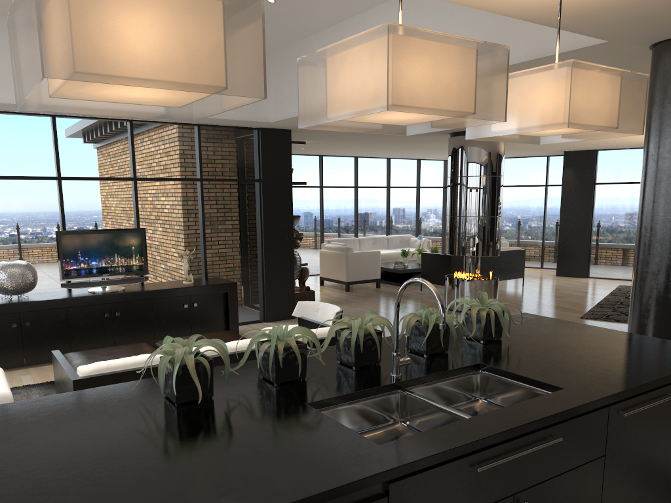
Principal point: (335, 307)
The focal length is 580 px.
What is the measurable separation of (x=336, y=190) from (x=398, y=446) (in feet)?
40.3

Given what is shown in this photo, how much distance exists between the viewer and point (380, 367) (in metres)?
2.47

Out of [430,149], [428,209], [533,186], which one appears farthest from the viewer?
[428,209]

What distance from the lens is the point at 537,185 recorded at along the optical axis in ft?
46.4

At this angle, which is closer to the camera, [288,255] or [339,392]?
[339,392]

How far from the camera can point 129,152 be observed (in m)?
7.12

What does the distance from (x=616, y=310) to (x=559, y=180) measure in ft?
19.2

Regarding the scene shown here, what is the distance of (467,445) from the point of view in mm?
1700

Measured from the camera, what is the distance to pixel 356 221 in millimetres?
13971

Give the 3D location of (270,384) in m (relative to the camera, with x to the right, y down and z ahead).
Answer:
(-0.25, 0.30, 2.25)

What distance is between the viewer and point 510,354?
265 cm

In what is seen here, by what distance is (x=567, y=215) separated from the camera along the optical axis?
500 inches

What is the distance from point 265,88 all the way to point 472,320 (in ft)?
5.40

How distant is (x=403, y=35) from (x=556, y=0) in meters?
1.59

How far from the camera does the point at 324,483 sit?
147cm

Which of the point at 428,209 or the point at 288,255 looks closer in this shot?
the point at 288,255

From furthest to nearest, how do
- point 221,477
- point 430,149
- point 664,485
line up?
point 430,149
point 664,485
point 221,477

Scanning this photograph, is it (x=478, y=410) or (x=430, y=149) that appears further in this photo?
(x=430, y=149)

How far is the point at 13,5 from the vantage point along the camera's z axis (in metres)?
1.51

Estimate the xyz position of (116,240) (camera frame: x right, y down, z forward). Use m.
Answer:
(-2.55, -0.78, 6.72)

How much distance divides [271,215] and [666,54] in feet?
17.9

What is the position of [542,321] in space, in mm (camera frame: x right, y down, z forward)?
(1194, 86, 3330)

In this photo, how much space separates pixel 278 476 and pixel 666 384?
5.64 feet
